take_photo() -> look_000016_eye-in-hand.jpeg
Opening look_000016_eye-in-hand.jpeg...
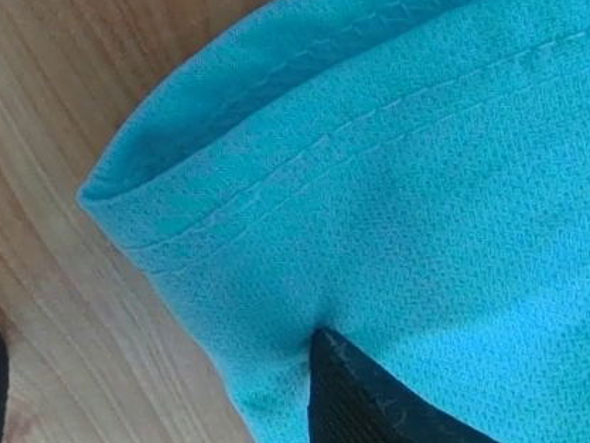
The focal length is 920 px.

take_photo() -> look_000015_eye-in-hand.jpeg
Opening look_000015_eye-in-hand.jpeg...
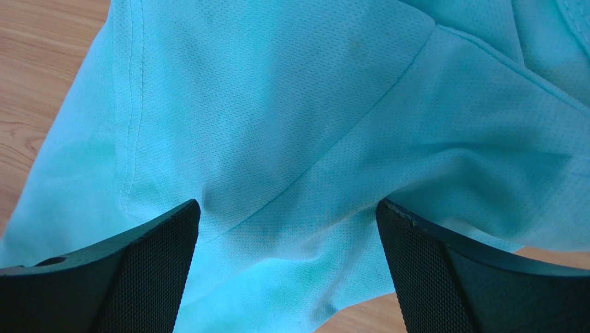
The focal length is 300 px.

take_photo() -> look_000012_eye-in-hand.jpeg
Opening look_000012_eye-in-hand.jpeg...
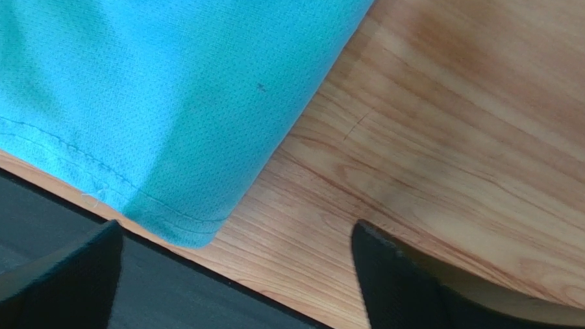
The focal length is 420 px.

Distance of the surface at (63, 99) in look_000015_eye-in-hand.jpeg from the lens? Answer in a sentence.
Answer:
The camera depth at the surface at (63, 99) in look_000015_eye-in-hand.jpeg is 18.7 cm.
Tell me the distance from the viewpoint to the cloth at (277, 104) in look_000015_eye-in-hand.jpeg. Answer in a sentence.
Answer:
The camera is separated from the cloth at (277, 104) in look_000015_eye-in-hand.jpeg by 13.9 cm.
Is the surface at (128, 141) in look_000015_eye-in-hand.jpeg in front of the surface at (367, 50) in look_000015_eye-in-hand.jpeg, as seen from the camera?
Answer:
no
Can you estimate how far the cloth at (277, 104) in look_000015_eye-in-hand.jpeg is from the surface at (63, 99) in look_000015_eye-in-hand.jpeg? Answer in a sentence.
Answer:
In the real scene, the surface at (63, 99) in look_000015_eye-in-hand.jpeg and the cloth at (277, 104) in look_000015_eye-in-hand.jpeg are separated by 14.7 cm, point to point.
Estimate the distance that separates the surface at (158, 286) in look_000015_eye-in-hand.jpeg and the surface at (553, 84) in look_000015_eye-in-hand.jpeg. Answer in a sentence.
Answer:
The Euclidean distance from the surface at (158, 286) in look_000015_eye-in-hand.jpeg to the surface at (553, 84) in look_000015_eye-in-hand.jpeg measures 16.2 cm.
